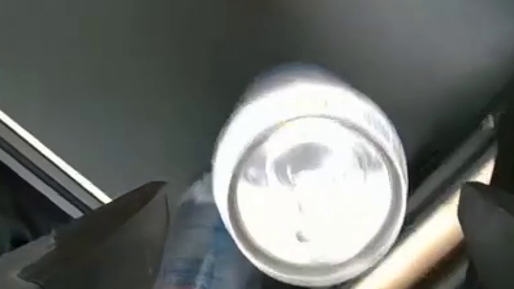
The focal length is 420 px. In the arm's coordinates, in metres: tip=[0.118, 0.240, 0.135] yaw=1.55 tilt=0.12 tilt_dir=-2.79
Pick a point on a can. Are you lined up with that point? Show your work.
Can: at (310, 195)
Spot straight below the gripper: (311, 175)
Gap right in the picture ≈ 0.000 m
Gap up in the picture ≈ -0.007 m
Picture right, in the arm's axes = (cos(yaw), sin(yaw)) = (cos(1.55), sin(1.55)) = (0.021, 1.000)
Picture up, in the arm's axes = (-sin(yaw), cos(yaw)) = (-1.000, 0.021)
Move = gap right · picture right + gap up · picture up = 0.000 · (0.021, 1.000) + (-0.007) · (-1.000, 0.021) = (0.007, 0.000) m
New position = tip + move = (0.118, 0.240) + (0.007, 0.000) = (0.125, 0.240) m
Distance to move = √(0.007² + 0.000²) = 0.007 m
Lined up (within 0.02 m)? 0.007 < 0.02, so yes
